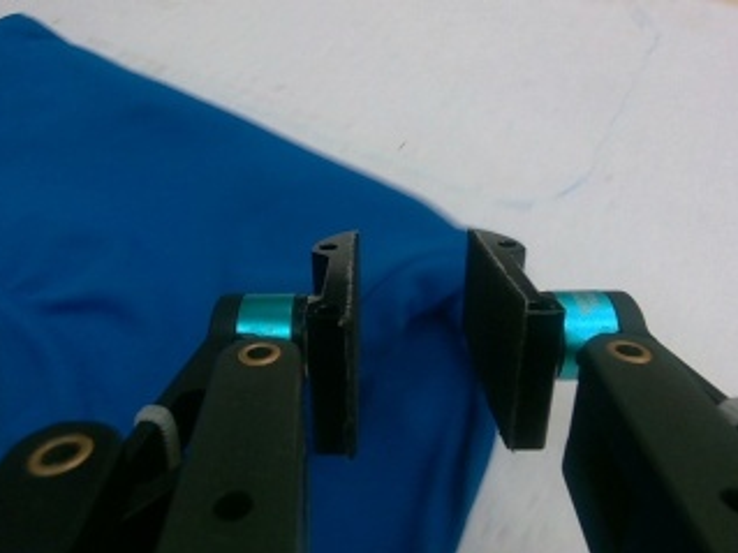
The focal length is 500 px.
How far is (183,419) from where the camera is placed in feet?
0.233

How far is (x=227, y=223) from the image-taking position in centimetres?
19.5

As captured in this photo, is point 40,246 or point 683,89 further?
point 683,89

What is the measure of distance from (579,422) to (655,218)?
149 mm

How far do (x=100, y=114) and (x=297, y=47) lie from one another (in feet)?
0.353

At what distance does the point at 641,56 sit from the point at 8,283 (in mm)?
306

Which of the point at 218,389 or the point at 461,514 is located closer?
the point at 218,389

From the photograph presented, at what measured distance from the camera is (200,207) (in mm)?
201

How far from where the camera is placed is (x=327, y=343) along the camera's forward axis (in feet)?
0.275

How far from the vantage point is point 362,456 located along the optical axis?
14.4 cm

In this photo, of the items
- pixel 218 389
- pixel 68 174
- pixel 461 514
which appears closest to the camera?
pixel 218 389

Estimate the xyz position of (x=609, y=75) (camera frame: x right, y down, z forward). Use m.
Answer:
(0.119, -0.100, 0.249)

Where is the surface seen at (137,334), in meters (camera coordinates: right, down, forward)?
(-0.077, 0.019, 0.165)

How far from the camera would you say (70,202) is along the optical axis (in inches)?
8.12

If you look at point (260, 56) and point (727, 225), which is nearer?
point (727, 225)

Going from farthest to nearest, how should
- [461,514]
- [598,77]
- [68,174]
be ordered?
[598,77] > [68,174] > [461,514]

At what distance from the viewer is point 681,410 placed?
6.2 cm

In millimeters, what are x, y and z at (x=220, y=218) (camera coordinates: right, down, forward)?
(-58, -23, 197)

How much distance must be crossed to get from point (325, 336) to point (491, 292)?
0.037m

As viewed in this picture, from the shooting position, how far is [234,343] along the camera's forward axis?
0.250 ft

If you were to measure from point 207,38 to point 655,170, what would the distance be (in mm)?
243

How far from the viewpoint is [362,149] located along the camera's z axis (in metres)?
0.223

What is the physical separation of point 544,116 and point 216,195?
5.97 inches
